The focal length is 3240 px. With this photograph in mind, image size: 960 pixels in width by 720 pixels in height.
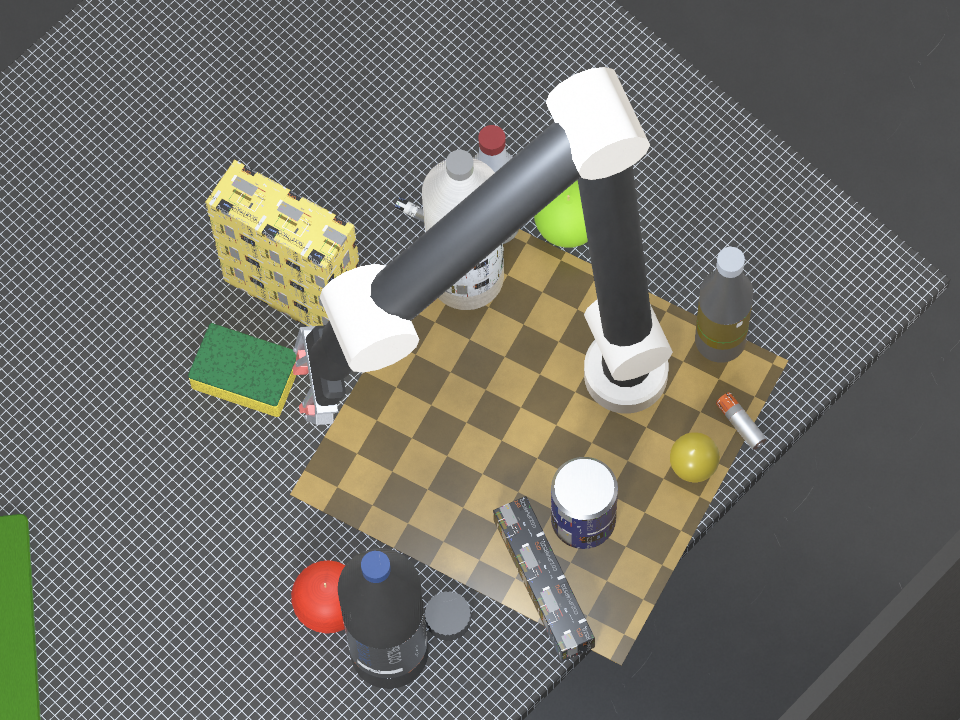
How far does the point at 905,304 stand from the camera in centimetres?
377.4

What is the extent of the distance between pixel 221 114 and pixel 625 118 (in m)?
0.942

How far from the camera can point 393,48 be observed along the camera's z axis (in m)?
3.911

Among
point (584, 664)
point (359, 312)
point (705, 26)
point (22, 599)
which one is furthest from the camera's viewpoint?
point (705, 26)

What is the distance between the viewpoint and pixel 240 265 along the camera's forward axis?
3719 millimetres

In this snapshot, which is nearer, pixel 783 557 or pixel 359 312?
pixel 359 312

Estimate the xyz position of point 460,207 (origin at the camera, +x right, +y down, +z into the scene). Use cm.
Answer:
(-1.9, -14.7, 312.3)

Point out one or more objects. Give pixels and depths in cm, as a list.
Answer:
- ball (694, 457): 364.9 cm
- cap (448, 616): 362.0 cm

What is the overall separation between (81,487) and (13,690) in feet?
0.827

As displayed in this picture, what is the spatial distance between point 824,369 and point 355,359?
2.577ft

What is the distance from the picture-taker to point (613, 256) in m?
3.334

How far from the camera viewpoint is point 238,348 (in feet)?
12.226

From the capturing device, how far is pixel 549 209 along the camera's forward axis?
3751 millimetres

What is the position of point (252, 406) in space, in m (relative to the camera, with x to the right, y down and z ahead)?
(-0.262, 0.054, 3.731)

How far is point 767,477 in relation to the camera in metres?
4.535

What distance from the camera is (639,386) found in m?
3.704

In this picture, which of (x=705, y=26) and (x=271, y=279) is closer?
(x=271, y=279)

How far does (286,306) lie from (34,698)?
537 mm
